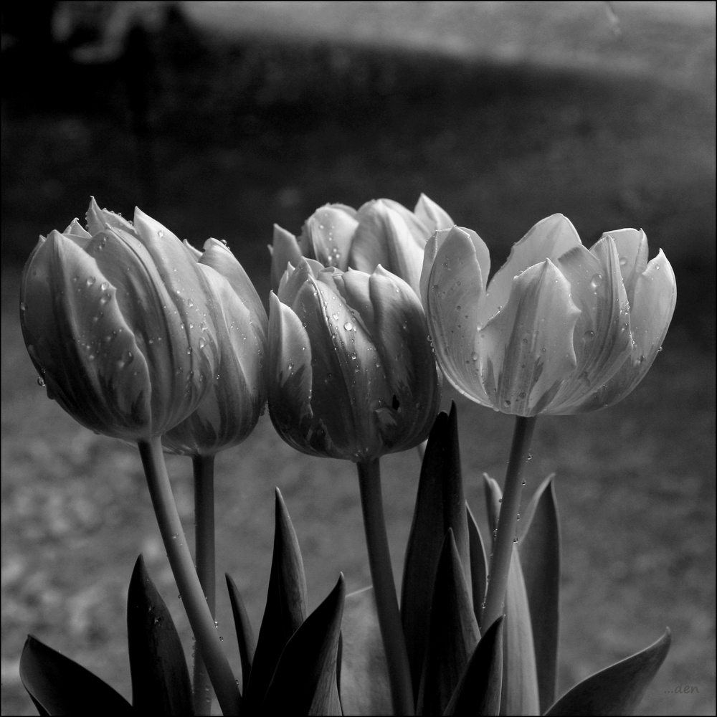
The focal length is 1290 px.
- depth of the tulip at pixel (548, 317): 0.346 metres.
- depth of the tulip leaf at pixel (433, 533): 0.445 metres.
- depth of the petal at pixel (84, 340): 0.339 metres.
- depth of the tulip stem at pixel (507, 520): 0.383 metres.
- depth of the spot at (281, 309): 0.355 metres.
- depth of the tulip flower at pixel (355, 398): 0.364 metres.
